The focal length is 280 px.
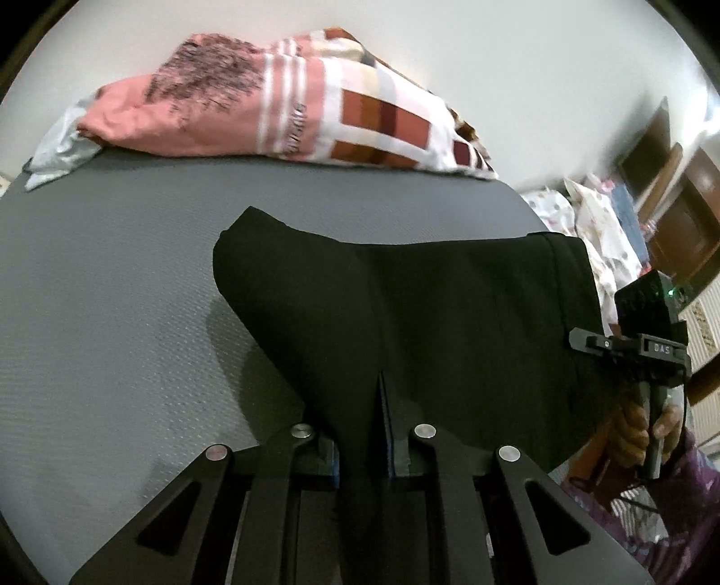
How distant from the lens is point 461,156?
0.478 metres

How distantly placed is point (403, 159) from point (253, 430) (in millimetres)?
416

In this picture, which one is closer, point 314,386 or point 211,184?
point 314,386

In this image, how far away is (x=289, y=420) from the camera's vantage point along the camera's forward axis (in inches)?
6.72

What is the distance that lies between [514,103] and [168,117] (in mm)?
785

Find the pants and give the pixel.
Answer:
[405, 315]

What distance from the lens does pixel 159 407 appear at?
0.451 ft

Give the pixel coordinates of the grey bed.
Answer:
[112, 315]

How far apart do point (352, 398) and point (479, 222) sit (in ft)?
1.422

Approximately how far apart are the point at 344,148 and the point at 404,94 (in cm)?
14.2

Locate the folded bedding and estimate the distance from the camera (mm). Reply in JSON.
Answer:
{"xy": [279, 104], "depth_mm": 258}

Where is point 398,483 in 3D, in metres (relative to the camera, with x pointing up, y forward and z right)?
(-0.052, 0.067, 0.011)

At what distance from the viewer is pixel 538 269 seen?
207 millimetres

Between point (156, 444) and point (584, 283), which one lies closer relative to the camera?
point (156, 444)

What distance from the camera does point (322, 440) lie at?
0.269ft

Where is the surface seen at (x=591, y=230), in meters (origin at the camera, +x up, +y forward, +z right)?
(0.274, 0.737, 0.861)

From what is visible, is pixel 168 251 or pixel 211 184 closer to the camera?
pixel 168 251

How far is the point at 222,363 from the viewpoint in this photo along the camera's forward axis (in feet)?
0.570

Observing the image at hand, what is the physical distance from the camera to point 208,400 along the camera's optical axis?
15.6cm

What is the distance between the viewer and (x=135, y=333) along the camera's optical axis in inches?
6.16
